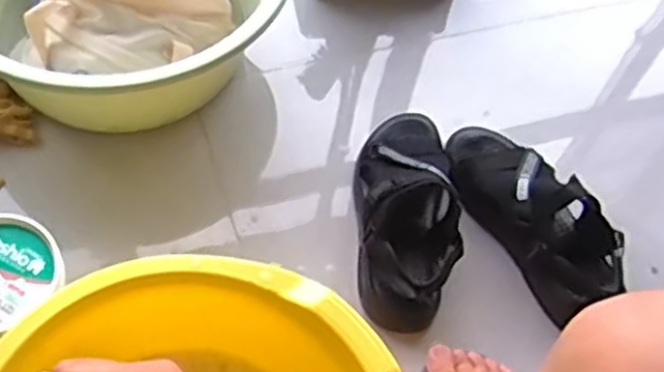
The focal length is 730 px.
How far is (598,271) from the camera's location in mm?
916

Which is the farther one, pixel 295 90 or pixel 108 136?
pixel 295 90

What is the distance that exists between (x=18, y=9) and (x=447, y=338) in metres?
0.756

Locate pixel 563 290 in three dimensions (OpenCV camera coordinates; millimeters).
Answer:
(257, 117, 875)

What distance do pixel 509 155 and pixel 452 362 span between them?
0.963ft

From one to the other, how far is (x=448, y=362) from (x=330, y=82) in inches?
26.60

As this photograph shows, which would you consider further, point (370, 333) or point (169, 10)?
point (169, 10)

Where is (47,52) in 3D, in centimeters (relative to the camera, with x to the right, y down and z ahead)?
(-37.7, -17.7, 92.0)

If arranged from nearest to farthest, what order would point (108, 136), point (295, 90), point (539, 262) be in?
point (539, 262) → point (108, 136) → point (295, 90)

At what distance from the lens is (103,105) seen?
3.113ft

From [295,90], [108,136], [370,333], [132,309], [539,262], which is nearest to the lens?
[370,333]

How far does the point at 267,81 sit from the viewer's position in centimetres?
130.1

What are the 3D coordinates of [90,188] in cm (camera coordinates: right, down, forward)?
(-34.1, 0.4, 99.2)

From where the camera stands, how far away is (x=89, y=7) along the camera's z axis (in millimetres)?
914

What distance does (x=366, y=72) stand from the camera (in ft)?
4.444

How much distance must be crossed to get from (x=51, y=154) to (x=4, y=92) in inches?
4.13

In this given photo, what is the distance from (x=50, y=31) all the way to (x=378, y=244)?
1.703 feet

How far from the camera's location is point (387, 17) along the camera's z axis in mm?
1282

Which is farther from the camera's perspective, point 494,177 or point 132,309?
point 494,177

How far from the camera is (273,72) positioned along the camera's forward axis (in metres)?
1.294

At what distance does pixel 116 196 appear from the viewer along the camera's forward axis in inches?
39.29

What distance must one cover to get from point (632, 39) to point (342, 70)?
3.288ft

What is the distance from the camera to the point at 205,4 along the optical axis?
947mm
